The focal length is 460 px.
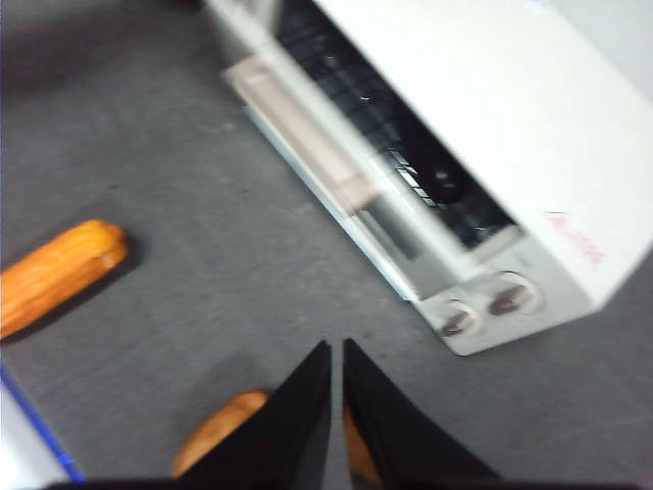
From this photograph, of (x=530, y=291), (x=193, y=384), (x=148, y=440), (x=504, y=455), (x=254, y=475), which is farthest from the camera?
(x=504, y=455)

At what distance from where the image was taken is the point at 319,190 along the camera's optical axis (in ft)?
1.556

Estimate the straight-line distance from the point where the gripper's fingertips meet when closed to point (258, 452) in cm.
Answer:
5.3

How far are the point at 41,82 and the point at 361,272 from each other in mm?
373

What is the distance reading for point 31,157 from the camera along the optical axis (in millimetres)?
426

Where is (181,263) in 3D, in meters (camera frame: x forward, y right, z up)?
(0.428, -0.143, -0.019)

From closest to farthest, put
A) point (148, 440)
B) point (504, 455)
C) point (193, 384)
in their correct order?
point (148, 440)
point (193, 384)
point (504, 455)

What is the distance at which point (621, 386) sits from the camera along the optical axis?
519 millimetres

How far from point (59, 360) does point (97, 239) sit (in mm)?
101

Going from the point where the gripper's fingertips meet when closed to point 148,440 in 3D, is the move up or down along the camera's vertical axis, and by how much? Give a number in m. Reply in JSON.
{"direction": "down", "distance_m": 0.126}

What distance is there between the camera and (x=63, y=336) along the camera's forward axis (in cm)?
37.6

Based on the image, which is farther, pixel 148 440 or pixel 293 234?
pixel 293 234

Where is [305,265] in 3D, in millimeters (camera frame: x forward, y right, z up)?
(465, -29, -23)

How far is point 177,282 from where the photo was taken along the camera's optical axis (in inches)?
16.54

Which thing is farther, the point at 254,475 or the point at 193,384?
the point at 193,384

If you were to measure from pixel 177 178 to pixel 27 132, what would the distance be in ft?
0.461

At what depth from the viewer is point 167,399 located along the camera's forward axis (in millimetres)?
380

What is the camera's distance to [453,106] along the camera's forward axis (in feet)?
1.050

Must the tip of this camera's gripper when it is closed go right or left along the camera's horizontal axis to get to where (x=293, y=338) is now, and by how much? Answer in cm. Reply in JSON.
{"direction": "left", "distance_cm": 4.0}

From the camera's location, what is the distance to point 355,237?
468 millimetres

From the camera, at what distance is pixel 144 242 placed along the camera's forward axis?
42.6 cm

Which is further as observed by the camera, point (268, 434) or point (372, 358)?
point (372, 358)

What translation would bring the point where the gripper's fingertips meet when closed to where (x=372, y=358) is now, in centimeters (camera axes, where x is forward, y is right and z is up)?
(32.4, 3.6, -8.2)

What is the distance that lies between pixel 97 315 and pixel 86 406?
0.238 feet

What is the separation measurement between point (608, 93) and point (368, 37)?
210mm

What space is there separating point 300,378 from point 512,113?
0.300 meters

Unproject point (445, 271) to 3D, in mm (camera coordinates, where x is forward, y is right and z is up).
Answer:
(389, 94, -23)
